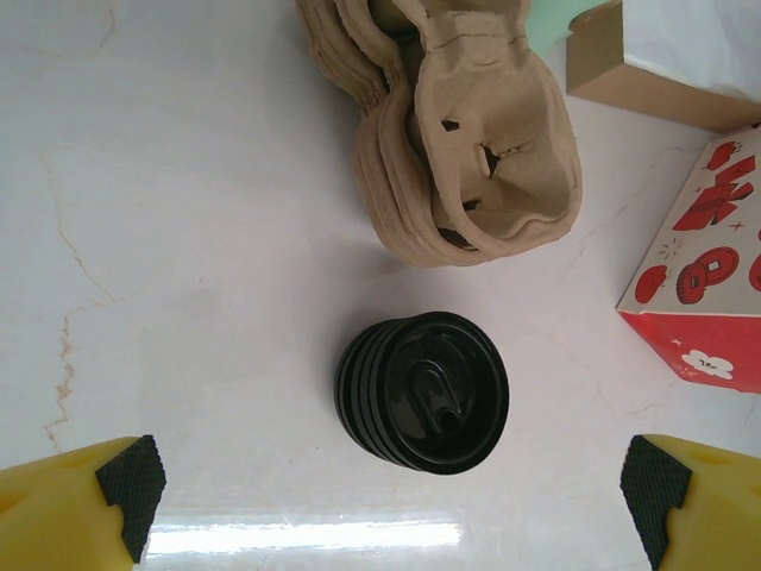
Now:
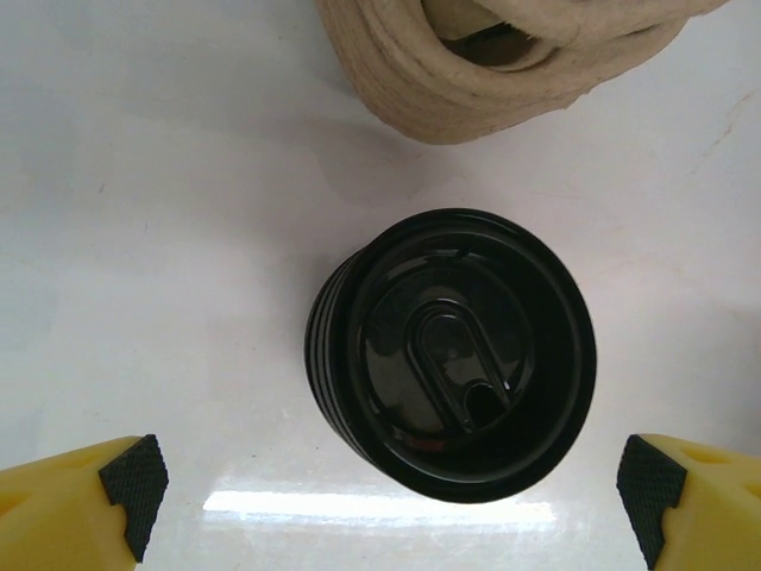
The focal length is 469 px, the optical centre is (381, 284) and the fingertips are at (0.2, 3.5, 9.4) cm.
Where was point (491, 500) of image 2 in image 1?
[453, 474]
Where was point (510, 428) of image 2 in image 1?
[462, 436]
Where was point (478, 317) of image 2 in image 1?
[444, 371]
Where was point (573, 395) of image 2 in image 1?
[496, 417]
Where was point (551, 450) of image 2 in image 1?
[483, 448]
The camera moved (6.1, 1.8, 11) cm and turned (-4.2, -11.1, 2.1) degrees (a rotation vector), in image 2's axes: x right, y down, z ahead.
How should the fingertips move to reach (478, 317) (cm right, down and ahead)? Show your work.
Match in image 1: (444, 371)
Lens distortion: small
With the camera's turn undone = (444, 371) rotated by (4.2, 11.1, -2.1) degrees = (542, 335)
Shift in x = 542 - 478 = 64 px
Pixels from centre = 542 - 381 = 161 px
Depth = (focal length * move right - pixels from centre * move ahead) / shift = (469 * 6.1 - 161 * 11) / 64 = (2860.9 - 1771) / 64 = 1089.9 / 64 = 17.0 cm
Right of the camera = (x - centre x) * depth / focal length = (478 - 381) * 17.0 / 469 = 3.5 cm
Down from the camera = (y - centre y) * depth / focal length = (317 - 284) * 17.0 / 469 = 1.2 cm
Offset = (right, down, depth) - fingertips = (3.5, 1.2, 17.0) - (0.2, 3.5, 9.4) = (3.3, -2.3, 7.6) cm
Would closing now pinch that exact spot? no
